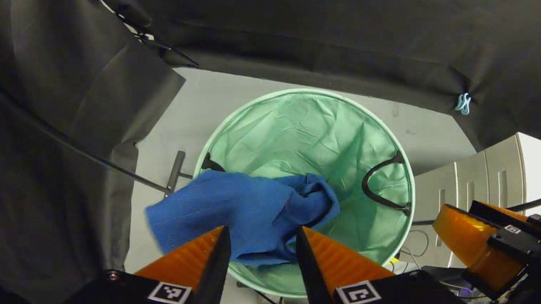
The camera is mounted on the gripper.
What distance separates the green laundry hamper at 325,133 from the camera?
Its depth is about 0.503 m.

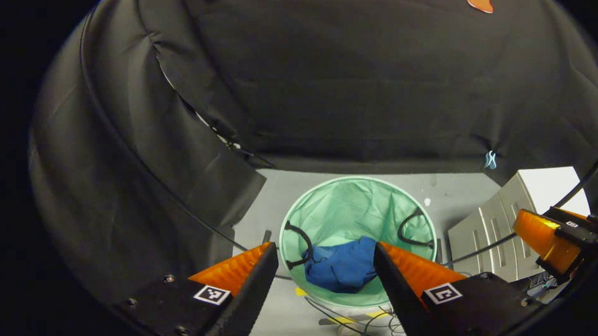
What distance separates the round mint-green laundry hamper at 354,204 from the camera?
Its depth is about 0.640 m.

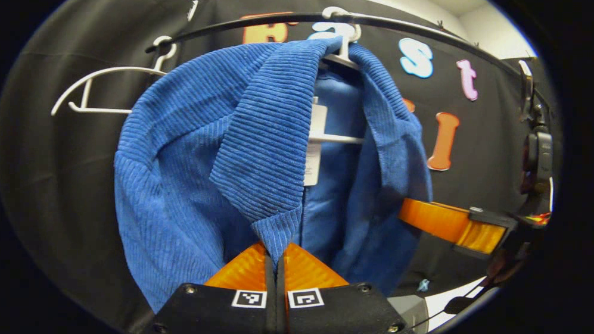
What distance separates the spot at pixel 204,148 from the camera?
Its depth is about 0.119 m.

